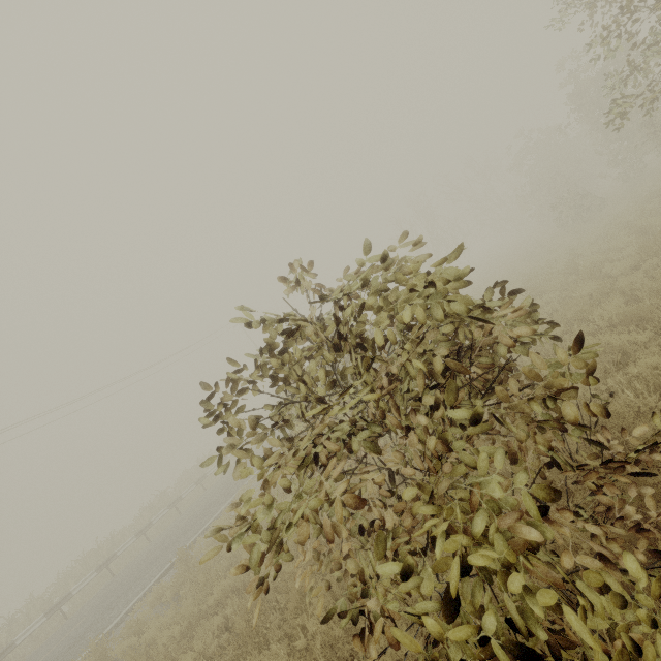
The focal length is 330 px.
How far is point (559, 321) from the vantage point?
808 cm

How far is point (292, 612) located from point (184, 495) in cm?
1863

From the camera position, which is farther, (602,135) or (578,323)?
(602,135)

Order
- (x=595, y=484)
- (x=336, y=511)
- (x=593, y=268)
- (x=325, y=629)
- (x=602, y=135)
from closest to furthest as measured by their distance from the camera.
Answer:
(x=336, y=511), (x=595, y=484), (x=325, y=629), (x=593, y=268), (x=602, y=135)

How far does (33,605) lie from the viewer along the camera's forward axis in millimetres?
15703

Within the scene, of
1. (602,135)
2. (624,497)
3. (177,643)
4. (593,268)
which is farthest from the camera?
(602,135)

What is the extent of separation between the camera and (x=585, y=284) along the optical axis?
9.09 meters

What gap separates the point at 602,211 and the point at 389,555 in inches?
869

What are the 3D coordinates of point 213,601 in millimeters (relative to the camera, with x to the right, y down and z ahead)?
(-2251, 5207, 6348)

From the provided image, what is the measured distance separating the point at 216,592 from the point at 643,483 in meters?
7.23

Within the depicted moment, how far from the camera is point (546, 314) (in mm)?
8781

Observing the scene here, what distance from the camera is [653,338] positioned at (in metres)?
5.03

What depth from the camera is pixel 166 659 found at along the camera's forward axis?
5.59m

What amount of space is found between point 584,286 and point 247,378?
9.26 meters

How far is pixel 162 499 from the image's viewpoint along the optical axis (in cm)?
2192

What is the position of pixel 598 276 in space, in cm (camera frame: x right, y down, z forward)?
(743, -150, 916)

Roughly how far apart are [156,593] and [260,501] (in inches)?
383

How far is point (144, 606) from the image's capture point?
9.56m

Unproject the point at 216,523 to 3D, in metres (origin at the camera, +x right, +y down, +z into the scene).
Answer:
(-3.50, 5.91, 10.13)

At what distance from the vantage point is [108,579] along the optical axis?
1667cm

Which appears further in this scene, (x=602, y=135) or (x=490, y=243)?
(x=490, y=243)

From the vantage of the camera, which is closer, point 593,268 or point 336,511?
point 336,511
